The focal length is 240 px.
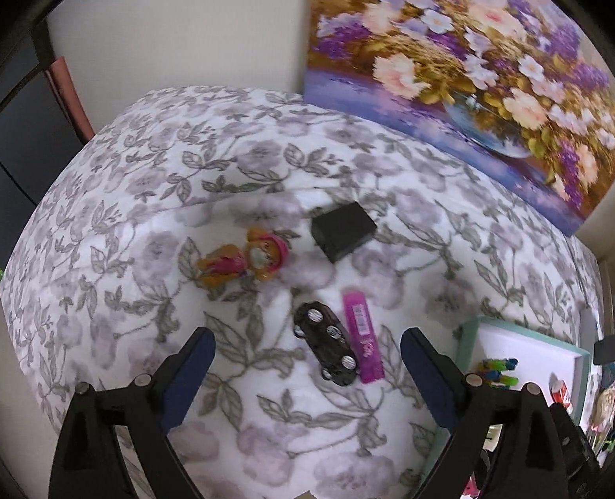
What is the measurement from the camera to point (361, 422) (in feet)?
0.529

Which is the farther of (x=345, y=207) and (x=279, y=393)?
(x=345, y=207)

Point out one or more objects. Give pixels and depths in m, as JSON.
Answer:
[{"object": "glossy black plastic toy car", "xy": [327, 353], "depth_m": 0.166}, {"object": "matt floral cloth", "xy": [158, 182], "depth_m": 0.283}, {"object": "flower painting", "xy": [465, 96], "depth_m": 0.242}]

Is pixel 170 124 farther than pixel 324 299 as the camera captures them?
Yes

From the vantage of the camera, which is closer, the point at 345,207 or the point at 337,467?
the point at 337,467

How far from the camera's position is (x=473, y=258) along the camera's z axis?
0.772 feet

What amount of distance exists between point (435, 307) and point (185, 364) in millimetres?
219

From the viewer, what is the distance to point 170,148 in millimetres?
320

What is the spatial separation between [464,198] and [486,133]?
0.411 ft

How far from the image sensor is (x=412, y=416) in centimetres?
16.1

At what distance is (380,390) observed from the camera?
175 mm

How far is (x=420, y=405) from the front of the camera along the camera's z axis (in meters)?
0.166

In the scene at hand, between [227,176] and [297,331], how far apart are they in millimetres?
207

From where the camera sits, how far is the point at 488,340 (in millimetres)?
187

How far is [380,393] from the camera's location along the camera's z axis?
0.173 m

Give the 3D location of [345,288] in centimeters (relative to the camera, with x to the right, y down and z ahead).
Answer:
(3.5, 3.6, 21.9)

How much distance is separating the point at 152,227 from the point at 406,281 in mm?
287

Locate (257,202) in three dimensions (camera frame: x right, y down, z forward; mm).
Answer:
(-52, -50, 248)
